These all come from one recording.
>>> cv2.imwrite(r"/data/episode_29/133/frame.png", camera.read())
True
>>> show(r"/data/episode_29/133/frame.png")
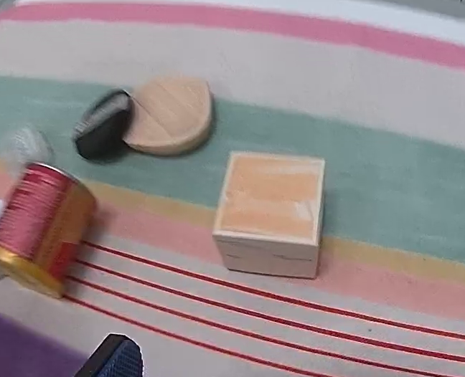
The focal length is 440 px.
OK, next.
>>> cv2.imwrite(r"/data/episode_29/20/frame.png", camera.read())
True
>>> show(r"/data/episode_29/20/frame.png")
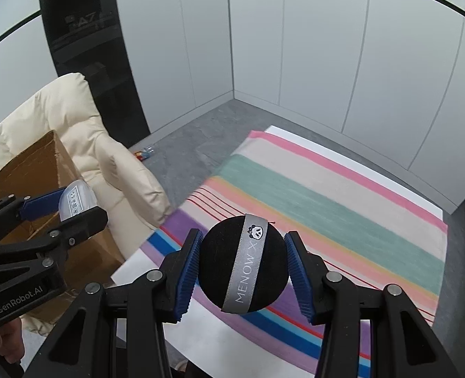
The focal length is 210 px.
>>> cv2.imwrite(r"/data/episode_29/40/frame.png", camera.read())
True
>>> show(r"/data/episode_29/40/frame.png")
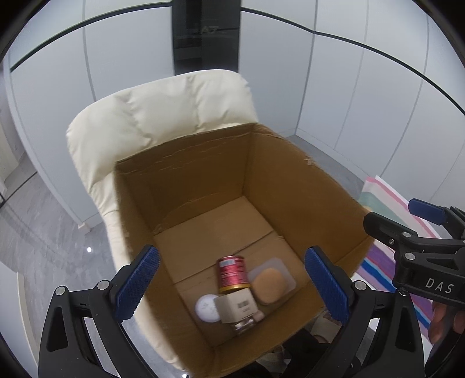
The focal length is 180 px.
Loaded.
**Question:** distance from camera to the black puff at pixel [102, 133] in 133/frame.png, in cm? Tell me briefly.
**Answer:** Roughly 29.0 cm.

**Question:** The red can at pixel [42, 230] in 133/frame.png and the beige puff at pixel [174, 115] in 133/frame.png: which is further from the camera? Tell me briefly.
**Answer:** Farther: the beige puff

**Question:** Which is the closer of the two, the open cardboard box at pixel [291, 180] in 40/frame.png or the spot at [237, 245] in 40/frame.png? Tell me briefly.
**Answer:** Going with the open cardboard box at pixel [291, 180] in 40/frame.png.

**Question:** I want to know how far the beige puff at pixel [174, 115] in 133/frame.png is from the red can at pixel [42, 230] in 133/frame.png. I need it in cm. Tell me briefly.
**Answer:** Just about 11.7 cm.

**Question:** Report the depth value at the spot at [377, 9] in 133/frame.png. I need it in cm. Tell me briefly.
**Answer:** Looks like 35.4 cm.

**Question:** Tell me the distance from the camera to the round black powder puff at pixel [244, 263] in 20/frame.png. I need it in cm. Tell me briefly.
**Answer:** 10.3 cm from the camera.

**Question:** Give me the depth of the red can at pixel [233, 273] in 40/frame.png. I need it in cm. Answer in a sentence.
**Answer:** The red can at pixel [233, 273] in 40/frame.png sits about 29.4 cm away.

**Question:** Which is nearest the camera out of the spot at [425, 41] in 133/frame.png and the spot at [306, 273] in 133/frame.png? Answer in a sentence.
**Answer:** I'd say the spot at [306, 273] in 133/frame.png.

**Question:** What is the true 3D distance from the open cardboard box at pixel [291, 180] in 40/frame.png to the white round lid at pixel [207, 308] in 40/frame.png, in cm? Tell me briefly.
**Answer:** Just about 28.0 cm.

